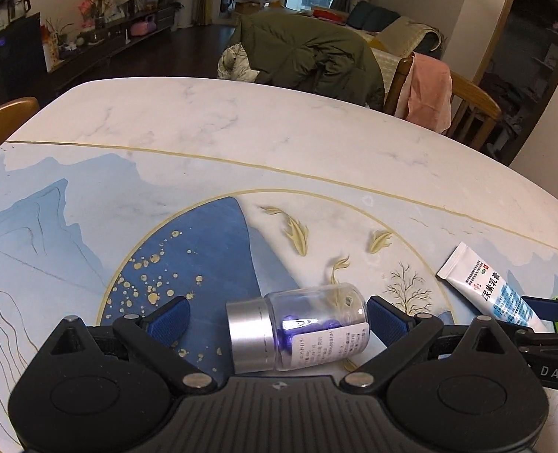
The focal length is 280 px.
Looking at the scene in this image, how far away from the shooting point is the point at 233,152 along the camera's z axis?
0.26 meters

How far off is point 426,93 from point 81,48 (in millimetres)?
2844

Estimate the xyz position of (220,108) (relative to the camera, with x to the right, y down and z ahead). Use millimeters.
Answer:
(-71, -142, 307)

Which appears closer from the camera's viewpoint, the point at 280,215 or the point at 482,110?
the point at 280,215

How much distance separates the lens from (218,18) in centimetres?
362.4

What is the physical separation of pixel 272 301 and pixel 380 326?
0.182ft

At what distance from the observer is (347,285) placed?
0.14 meters

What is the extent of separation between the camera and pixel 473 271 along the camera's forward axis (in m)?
0.19

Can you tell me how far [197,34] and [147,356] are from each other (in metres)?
4.29

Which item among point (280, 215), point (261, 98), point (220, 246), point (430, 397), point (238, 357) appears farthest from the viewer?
point (261, 98)

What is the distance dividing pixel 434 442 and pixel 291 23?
1.10m

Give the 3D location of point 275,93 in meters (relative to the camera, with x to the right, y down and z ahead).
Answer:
(-0.004, -0.183, 0.353)

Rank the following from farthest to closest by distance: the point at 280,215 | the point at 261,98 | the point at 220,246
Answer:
the point at 261,98 > the point at 280,215 > the point at 220,246

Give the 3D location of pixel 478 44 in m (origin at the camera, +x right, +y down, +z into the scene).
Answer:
(1.361, -1.259, 1.204)

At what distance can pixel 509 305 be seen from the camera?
6.33 inches

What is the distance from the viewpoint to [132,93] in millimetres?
319

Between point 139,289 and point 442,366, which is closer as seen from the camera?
point 442,366

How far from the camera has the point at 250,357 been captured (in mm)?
116

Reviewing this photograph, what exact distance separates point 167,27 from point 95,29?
1.52 meters

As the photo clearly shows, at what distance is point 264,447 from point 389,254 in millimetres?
193

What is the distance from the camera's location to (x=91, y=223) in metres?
0.18

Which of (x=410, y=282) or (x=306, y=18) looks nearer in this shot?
(x=410, y=282)

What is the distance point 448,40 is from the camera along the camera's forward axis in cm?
127.1
